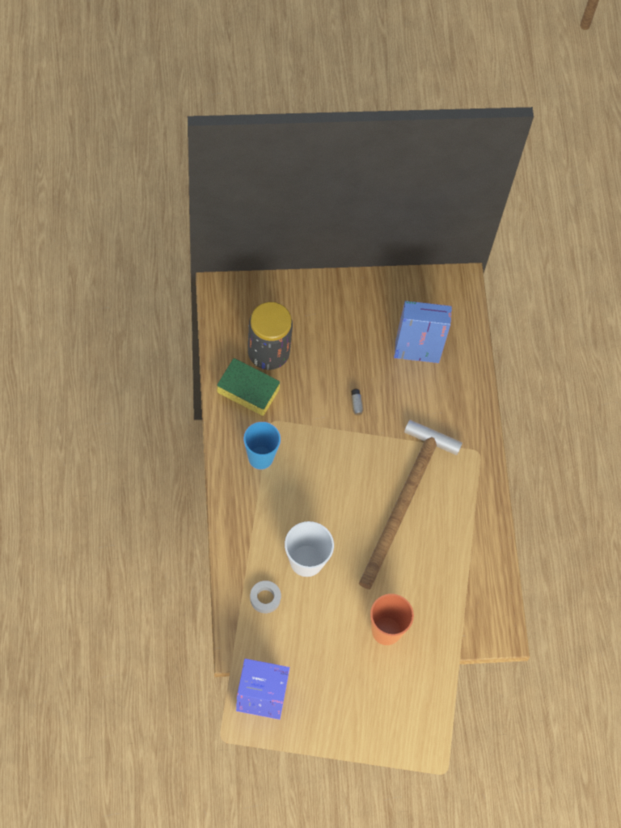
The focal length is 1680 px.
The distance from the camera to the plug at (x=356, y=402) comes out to 323 centimeters.
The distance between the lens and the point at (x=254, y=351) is 322 centimeters.
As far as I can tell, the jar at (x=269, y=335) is 314 centimeters from the camera.
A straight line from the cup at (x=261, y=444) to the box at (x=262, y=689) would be 51 centimeters long.
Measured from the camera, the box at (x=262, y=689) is 290 centimeters away.
